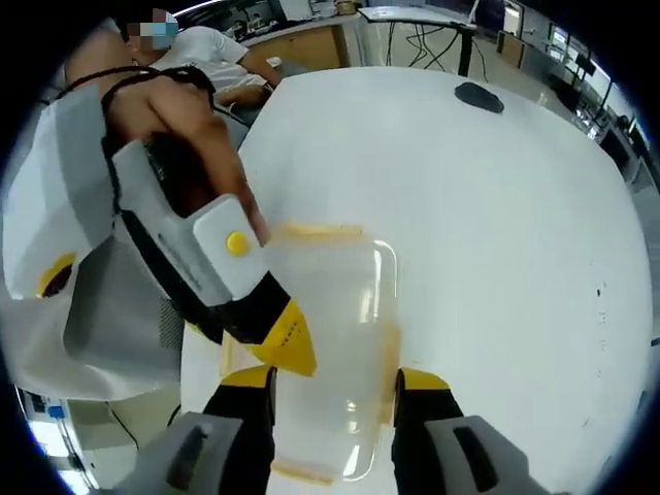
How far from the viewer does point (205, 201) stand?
0.067m

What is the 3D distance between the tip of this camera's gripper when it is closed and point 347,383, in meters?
0.075

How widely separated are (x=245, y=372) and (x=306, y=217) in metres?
0.181

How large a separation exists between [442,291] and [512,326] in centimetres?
9.2

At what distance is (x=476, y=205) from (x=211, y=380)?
370mm

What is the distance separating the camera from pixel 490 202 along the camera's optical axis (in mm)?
202

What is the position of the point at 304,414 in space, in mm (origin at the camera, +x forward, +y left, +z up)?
(173, 26, -148)

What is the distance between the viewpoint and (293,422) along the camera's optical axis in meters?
0.172

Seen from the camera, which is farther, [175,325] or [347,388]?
[175,325]

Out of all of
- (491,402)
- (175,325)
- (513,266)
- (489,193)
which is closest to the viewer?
(491,402)

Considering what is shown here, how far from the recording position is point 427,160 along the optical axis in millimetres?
234

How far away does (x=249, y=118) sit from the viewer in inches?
22.62

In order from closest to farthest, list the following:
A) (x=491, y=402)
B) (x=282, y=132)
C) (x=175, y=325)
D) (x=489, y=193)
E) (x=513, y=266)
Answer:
(x=491, y=402) < (x=513, y=266) < (x=489, y=193) < (x=175, y=325) < (x=282, y=132)

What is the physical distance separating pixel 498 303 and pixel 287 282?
0.222 meters

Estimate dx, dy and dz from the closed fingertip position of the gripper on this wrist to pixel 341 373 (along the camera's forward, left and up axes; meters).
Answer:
(0.054, 0.002, -0.048)

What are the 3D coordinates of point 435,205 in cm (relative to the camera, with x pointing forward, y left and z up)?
(21.4, -11.5, 6.2)

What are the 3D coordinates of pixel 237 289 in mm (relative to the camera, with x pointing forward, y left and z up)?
(64, 30, -9)

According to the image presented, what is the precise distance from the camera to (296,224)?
9.40 inches

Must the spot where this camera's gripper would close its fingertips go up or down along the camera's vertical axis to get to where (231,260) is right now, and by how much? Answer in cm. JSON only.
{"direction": "up", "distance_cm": 5.6}

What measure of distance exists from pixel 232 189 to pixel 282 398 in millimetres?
198

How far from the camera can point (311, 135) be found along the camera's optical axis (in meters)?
0.286

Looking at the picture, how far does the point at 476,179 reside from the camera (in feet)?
0.700

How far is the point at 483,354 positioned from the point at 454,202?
0.165 m

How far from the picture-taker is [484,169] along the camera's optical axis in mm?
216

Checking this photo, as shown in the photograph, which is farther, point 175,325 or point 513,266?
point 175,325

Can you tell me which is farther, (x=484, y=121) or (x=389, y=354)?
(x=484, y=121)

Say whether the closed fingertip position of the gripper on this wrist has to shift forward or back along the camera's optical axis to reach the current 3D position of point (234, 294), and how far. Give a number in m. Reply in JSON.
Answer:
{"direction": "back", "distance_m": 0.064}
